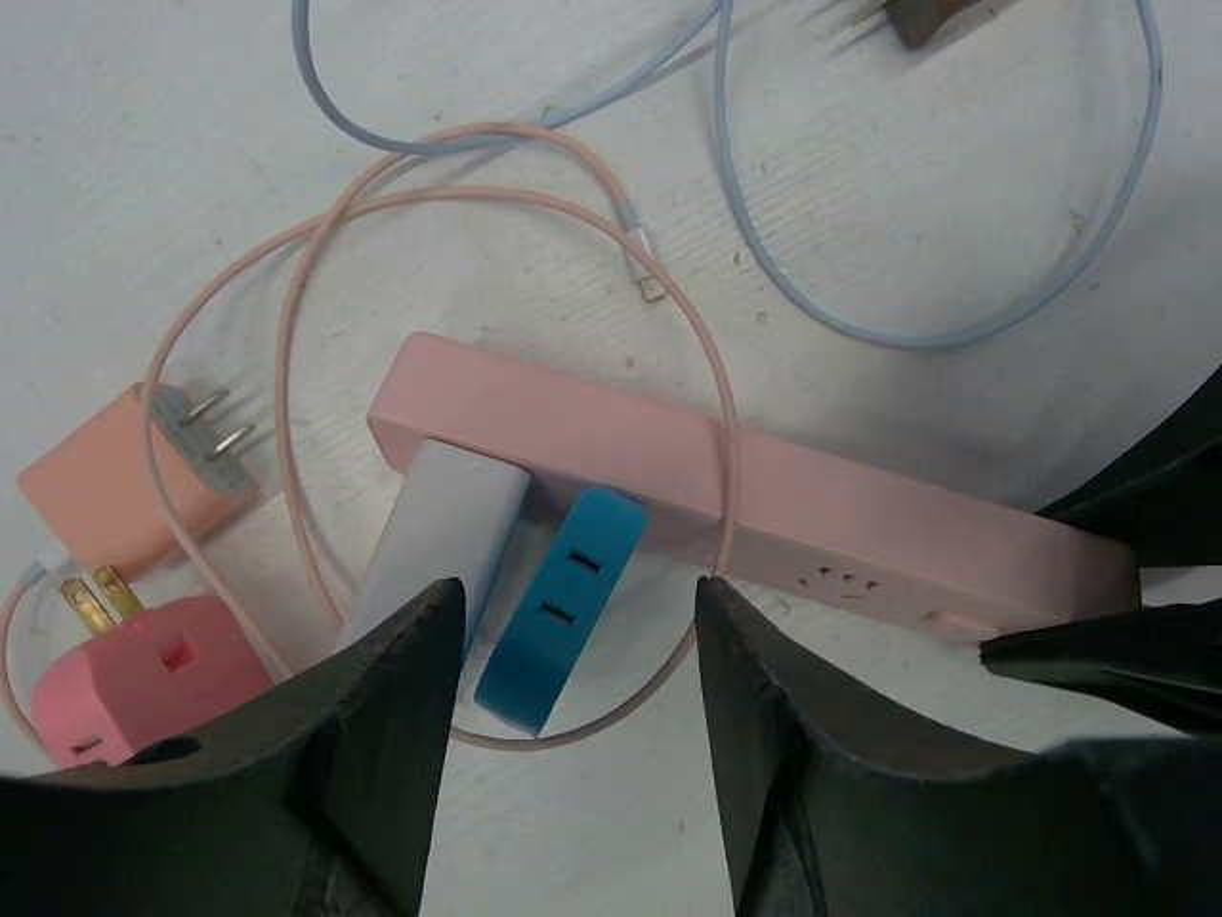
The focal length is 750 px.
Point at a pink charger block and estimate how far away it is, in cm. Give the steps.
Position in the image: (176, 667)
Edge pixels: (40, 734), (241, 634)
Apparent size = √((241 - 40)² + (734 - 634)²) = 225 px
Actual size ≈ 5.8 cm
Distance from the camera = focal length · actual size / apparent size = 750 · 5.8 / 225 = 19.3 cm
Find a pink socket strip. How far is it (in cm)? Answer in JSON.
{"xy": [850, 535], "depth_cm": 18.0}
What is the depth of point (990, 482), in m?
0.225
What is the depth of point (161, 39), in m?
0.216
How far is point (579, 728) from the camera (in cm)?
23.0
